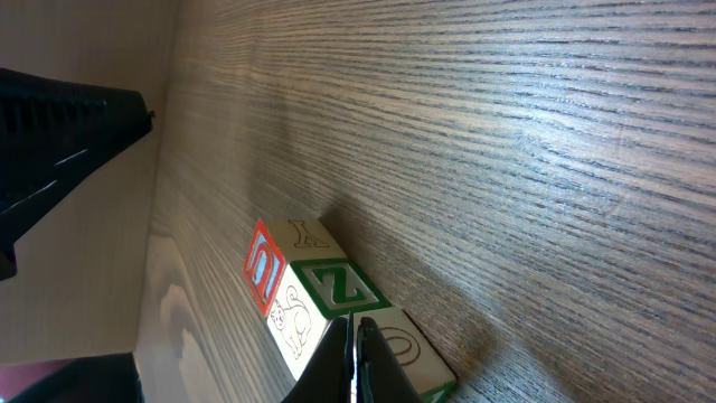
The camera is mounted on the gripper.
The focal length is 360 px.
The estimated depth of the spot at 62,130 from the camera is 13.7 centimeters.
The distance separating the spot at 151,259 and the spot at 506,100 is roughly 48.2 centimeters.
From where the picture was taken, the spot at 151,259 is about 46.2 centimeters away.
